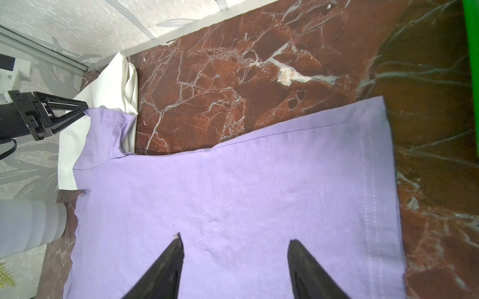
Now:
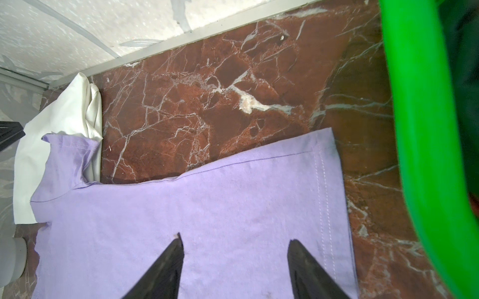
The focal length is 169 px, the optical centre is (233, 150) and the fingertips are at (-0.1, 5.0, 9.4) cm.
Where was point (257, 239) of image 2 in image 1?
[292, 209]
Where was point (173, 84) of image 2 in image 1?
[208, 60]
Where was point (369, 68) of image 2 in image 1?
[432, 32]
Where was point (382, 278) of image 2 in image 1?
[433, 252]
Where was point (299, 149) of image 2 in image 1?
[343, 119]
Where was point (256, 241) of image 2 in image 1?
[291, 210]
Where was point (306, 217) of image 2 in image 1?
[348, 188]
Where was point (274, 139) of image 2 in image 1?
[315, 110]
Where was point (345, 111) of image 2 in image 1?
[399, 79]
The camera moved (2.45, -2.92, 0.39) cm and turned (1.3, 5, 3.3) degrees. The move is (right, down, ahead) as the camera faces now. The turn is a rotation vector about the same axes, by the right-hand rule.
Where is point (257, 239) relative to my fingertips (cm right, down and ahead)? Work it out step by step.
In image 1: (292, 209)
Lens distortion: small
Corrected for the turn = (292, 209) rotated by (-1.3, -5, -3.3) degrees = (280, 209)
Shift in y = 209 − 239 = -30 px
Pixels from centre = 209 − 150 = 59 px
Depth = (focal length × move down − pixels from centre × move ahead) ÷ shift = (169 × (-2.92) − 59 × 0.39) ÷ (-30) = (-493.48 − 23.01) ÷ (-30) = -516.49 ÷ (-30) = 17.2 cm
Right of the camera ≈ 2.5 cm
Down from the camera ≈ 8.5 cm
Offset = (right, down, depth) − fingertips = (2.5, 8.5, 17.2) − (-0.1, 5.0, 9.4) = (2.6, 3.5, 7.8) cm
Between the fingers? no
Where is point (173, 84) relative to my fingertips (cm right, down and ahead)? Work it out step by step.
In image 1: (208, 60)
Lens distortion: small, but non-square pixels can throw off triangulation
Depth by eye ≈ 26.6 cm
Right of the camera ≈ -9.4 cm
Down from the camera ≈ -9.8 cm
Offset = (right, down, depth) − fingertips = (-9.4, -9.8, 26.6) − (-0.1, 5.0, 9.4) = (-9.3, -14.8, 17.2) cm
Between the fingers? no
